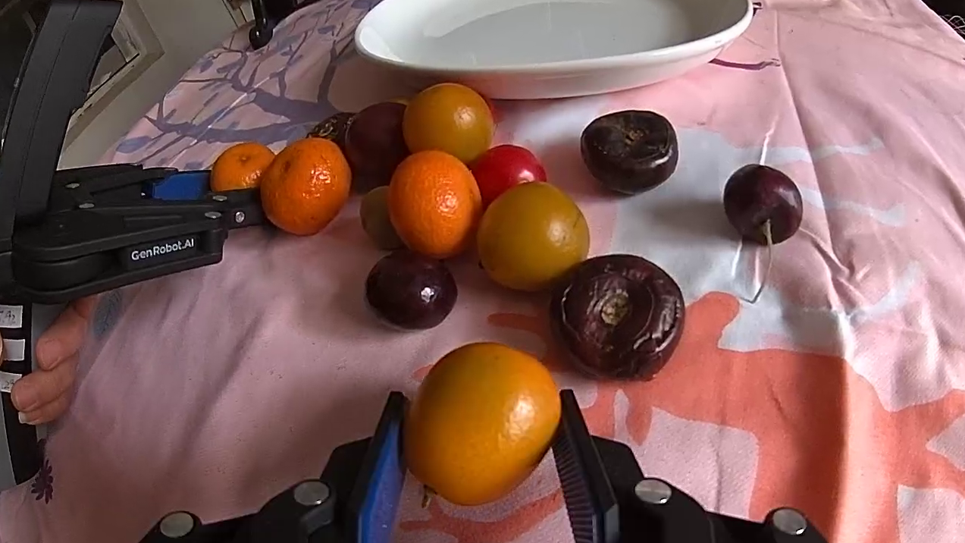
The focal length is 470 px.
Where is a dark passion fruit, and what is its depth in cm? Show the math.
Position in the image: (618, 309)
Edge pixels: (550, 317), (684, 317)
Size in the image = 684 - 550 = 134 px
Physical size ≈ 4.0 cm
Distance = focal length × physical size / size in the image = 470 × 4.0 / 134 = 14.0 cm
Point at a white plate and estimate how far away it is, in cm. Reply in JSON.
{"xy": [555, 22], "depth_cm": 28.3}
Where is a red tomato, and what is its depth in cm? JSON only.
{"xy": [504, 166], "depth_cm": 17.0}
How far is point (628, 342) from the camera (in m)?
0.124
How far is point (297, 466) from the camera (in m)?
0.140
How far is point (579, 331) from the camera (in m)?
0.130
